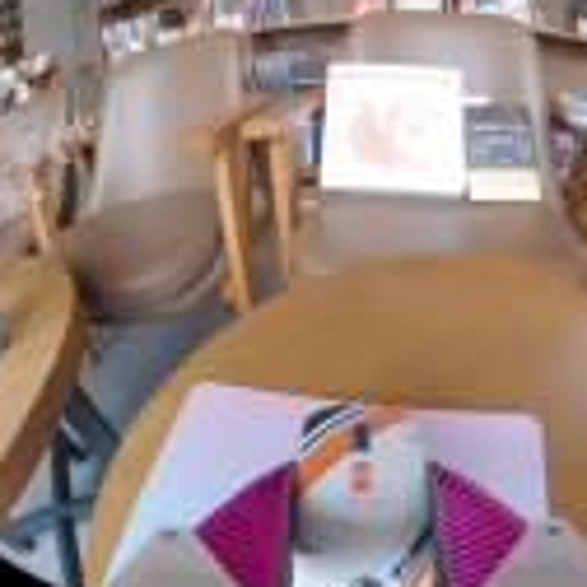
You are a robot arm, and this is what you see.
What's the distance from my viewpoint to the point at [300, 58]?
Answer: 159.6cm.
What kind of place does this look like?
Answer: It looks like a reading area or café in a library or bookshop.
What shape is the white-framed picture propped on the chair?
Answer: It is roughly square.
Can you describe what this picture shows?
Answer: A white computer mouse with orange and black markings sits between purple gripper fingers on a pale mat, with brown chairs and bookshelves behind the table.
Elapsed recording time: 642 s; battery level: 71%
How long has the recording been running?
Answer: The recording has been running for 642 s.
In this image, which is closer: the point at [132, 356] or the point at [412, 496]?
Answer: The point at [412, 496].
